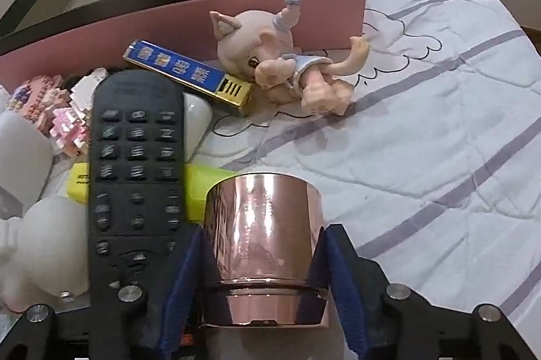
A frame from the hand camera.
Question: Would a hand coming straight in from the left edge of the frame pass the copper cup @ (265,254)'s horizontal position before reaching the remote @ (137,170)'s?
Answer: no

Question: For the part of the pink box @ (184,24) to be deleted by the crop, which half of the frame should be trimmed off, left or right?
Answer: left

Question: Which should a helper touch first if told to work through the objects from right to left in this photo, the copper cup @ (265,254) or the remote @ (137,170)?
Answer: the copper cup

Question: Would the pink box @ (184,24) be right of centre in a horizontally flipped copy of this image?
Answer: yes

